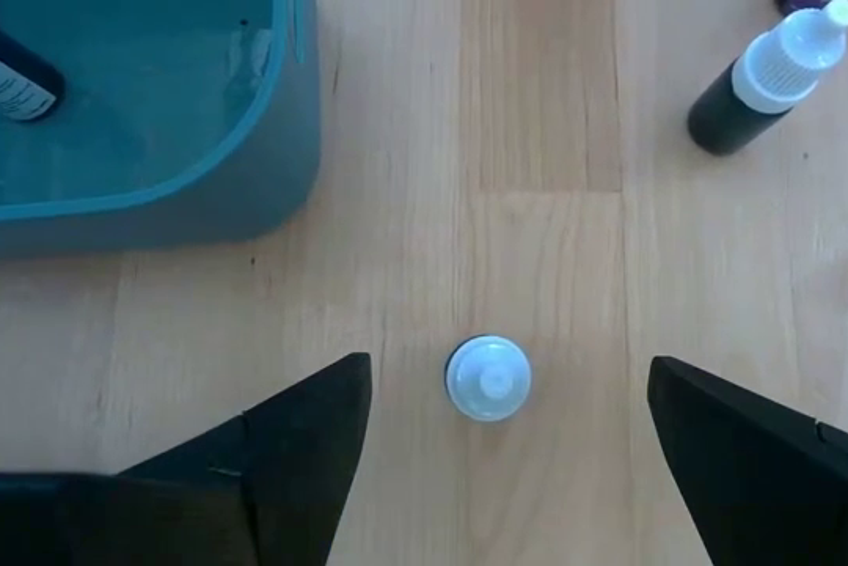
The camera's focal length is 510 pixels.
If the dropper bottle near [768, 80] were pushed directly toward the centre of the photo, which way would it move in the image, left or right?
left
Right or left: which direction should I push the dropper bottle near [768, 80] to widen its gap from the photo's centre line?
right
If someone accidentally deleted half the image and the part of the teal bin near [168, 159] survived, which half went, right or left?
right
